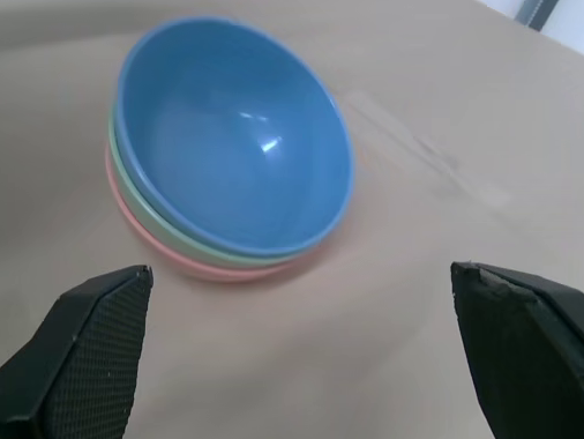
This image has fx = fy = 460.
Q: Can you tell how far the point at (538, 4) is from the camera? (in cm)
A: ~85 cm.
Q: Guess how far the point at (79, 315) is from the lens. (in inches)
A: ~3 in.
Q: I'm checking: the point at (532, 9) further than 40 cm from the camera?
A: Yes.
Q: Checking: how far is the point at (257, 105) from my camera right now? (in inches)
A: ~12 in.
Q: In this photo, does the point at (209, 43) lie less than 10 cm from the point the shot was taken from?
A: No.
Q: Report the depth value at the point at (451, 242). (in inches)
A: ~13 in.
